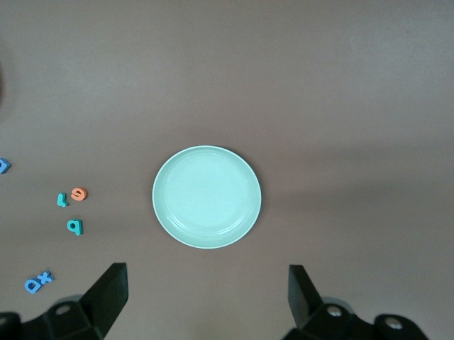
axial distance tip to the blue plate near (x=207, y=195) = 14.1 inches
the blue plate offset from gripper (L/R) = left 1.0 inches
